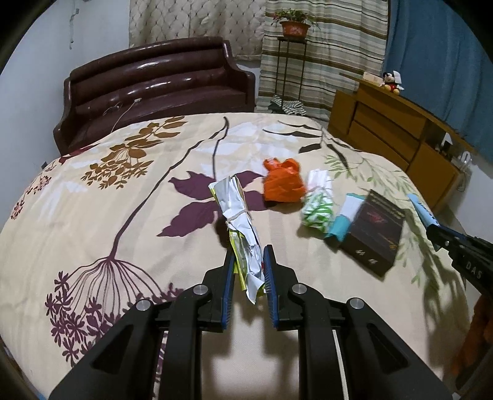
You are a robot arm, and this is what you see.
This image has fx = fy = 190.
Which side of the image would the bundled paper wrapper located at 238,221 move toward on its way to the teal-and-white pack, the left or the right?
Right.
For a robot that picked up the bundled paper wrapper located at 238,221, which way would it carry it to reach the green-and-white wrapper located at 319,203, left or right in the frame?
Right.
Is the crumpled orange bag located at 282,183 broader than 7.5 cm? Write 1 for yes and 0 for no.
0
